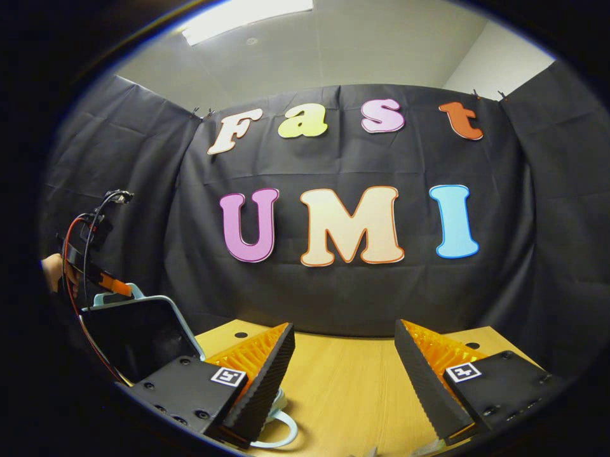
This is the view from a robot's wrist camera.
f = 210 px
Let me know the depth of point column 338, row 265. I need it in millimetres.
677 millimetres.
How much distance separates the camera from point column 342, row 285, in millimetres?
666 millimetres.
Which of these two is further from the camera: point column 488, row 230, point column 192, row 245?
Point column 192, row 245.
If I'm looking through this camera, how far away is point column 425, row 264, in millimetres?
588 millimetres.
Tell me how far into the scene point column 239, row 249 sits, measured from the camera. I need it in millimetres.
789 millimetres.
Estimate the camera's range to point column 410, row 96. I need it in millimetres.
673 millimetres.
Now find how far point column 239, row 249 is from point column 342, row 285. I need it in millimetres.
435 millimetres.
